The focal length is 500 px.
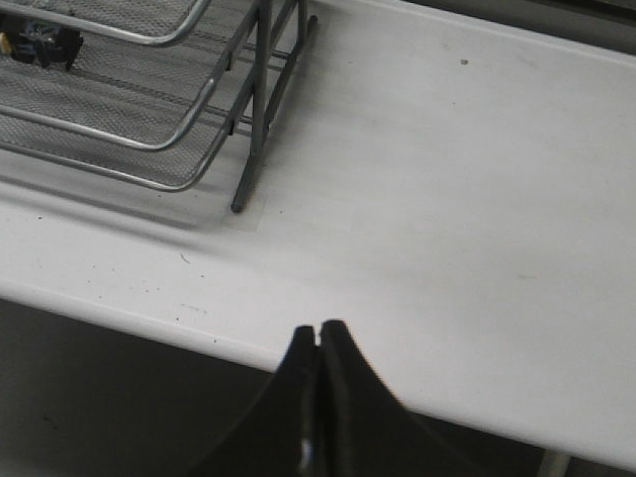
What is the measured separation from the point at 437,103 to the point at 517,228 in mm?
159

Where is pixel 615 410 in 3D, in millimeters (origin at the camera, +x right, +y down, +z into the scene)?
(208, 121, 356)

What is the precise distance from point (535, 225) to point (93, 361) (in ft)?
3.156

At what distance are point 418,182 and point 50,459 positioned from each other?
3.050 ft

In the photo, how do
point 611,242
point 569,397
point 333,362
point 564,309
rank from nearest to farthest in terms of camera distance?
point 333,362, point 569,397, point 564,309, point 611,242

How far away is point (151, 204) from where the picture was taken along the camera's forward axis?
407 mm

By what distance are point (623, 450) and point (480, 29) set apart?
1.501 feet

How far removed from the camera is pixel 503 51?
0.567m

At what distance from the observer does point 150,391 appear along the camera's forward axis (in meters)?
1.051

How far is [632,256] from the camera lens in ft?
1.414

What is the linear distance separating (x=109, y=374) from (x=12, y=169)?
0.759 m

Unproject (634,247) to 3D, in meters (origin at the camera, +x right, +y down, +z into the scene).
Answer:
(0.274, 0.007, 0.437)

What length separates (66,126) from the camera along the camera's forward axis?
312 millimetres

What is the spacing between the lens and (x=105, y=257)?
1.238 ft

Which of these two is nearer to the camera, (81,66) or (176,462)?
(81,66)

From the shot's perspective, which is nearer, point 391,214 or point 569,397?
point 569,397

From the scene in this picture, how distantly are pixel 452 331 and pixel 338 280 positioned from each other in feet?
0.306

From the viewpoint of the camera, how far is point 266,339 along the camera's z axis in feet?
1.173

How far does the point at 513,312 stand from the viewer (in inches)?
15.33

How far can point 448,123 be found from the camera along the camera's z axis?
1.627ft

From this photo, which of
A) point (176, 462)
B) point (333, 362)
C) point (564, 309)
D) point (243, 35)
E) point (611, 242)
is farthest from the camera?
point (176, 462)

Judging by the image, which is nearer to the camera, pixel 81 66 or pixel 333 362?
pixel 333 362

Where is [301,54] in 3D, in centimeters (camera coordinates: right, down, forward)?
(-1.7, -19.5, 52.2)
